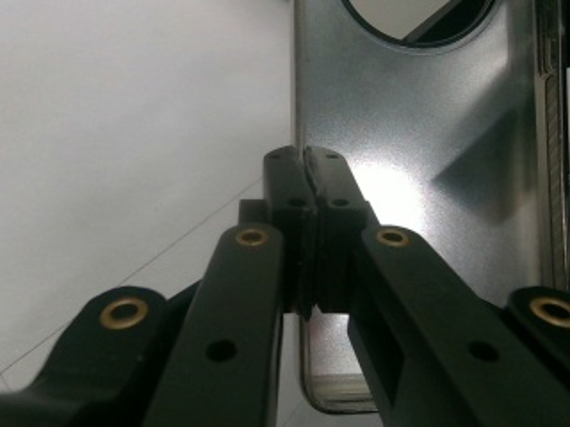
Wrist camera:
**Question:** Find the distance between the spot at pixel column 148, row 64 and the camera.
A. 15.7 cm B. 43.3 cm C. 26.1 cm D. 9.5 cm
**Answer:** C.

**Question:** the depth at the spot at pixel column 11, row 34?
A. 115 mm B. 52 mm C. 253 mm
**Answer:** C.

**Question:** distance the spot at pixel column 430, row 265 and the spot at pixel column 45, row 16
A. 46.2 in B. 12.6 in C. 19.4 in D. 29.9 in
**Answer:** B.

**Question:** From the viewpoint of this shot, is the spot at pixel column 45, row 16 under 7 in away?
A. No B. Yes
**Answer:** A.

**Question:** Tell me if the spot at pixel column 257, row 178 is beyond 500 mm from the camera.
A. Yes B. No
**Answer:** B.

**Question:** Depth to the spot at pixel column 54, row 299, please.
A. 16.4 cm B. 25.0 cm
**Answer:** A.

